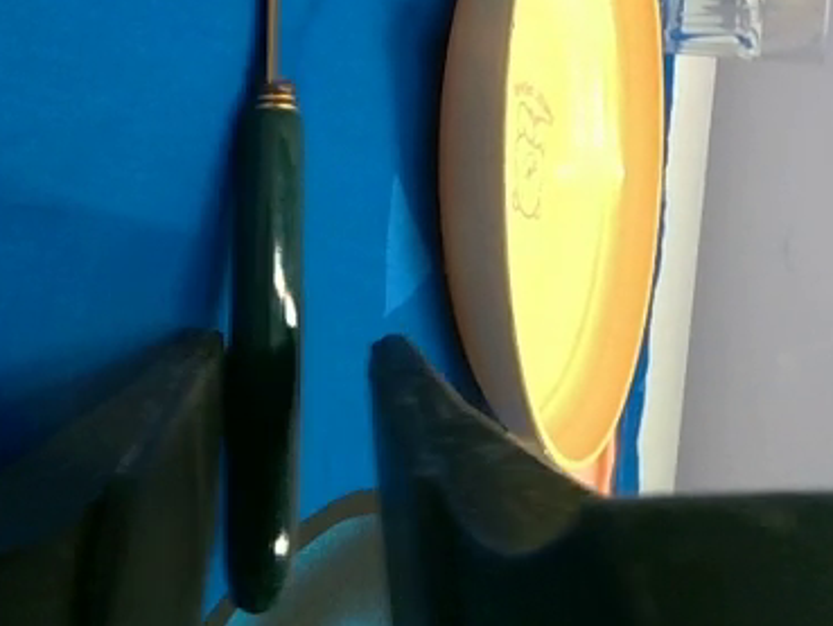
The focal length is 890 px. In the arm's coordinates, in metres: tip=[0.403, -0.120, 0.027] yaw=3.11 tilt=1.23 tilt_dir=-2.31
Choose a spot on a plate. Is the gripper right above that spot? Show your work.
Plate: at (549, 141)
Where the gripper would land: (291, 345)
Offset right in the picture ≈ 0.186 m
Offset up in the picture ≈ 0.040 m
Picture right, in the arm's axes = (cos(yaw), sin(yaw)) = (cos(3.11), sin(3.11)) = (-1.000, 0.032)
Picture up, in the arm's axes = (-sin(yaw), cos(yaw)) = (-0.032, -1.000)
Move = offset right × picture right + offset up × picture up = 0.186 × (-1.000, 0.032) + 0.040 × (-0.032, -1.000) = (-0.187, -0.034) m
Goal = tip + move = (0.403, -0.120) + (-0.187, -0.034) = (0.216, -0.154) m
Distance to move = √((-0.187)² + (-0.034)²) = 0.190 m
Lined up (within 0.02 m)? 0.190 ≥ 0.02, so no
